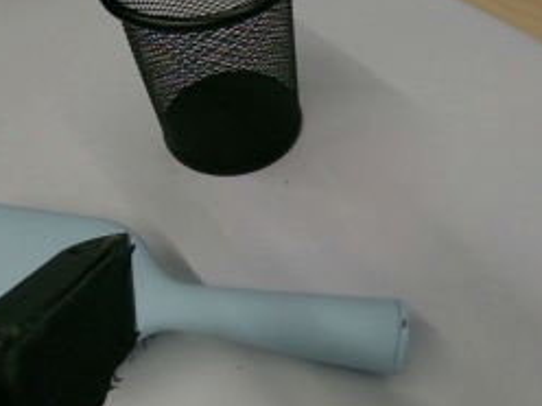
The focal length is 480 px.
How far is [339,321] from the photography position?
18.7 centimetres

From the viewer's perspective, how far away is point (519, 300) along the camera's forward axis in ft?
0.70

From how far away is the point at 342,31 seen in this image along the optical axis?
1.087 feet

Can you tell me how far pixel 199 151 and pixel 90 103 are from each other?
0.335 feet

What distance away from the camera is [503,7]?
14.10 inches

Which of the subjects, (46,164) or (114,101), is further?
(114,101)

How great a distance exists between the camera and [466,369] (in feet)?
0.65

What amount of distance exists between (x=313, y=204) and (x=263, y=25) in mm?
95

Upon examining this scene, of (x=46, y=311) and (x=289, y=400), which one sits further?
(x=289, y=400)

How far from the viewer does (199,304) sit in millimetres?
194

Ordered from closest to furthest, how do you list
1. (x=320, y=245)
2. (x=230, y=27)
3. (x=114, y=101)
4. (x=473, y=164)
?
(x=230, y=27), (x=320, y=245), (x=473, y=164), (x=114, y=101)

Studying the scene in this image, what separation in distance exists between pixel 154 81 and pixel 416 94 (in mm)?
160

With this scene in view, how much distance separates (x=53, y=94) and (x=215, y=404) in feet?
0.76

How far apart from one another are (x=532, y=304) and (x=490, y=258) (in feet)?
0.09

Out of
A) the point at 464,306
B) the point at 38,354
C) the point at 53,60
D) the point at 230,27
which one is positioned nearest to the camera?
the point at 38,354

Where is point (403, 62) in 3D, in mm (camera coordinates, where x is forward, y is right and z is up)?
(309, 87, 92)

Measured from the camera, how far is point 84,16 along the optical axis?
1.216 ft

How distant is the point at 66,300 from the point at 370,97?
258 millimetres

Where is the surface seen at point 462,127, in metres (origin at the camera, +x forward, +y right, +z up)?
(0.276, 0.113, 0.044)

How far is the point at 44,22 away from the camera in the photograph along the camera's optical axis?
0.37 m

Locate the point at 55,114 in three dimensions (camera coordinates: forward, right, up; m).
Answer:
(0.311, -0.136, 0.056)

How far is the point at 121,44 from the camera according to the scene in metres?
0.35
